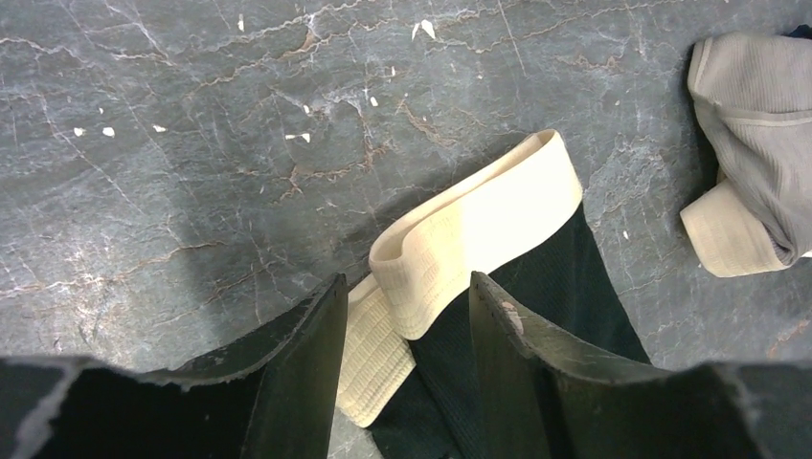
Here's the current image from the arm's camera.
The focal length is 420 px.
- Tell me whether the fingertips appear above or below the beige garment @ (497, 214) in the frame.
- Below
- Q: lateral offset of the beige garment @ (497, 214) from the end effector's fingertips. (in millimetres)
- Right by 36 mm
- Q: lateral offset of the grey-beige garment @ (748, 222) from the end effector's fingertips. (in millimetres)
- Right by 191 mm
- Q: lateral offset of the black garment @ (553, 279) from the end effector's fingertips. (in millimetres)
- Right by 68 mm
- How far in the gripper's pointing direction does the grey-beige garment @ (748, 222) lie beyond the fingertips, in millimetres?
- Approximately 68 mm
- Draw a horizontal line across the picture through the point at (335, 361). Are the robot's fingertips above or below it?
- Above
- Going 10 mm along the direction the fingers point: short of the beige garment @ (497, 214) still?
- Yep
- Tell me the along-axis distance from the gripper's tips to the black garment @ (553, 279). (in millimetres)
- Approximately 24 mm
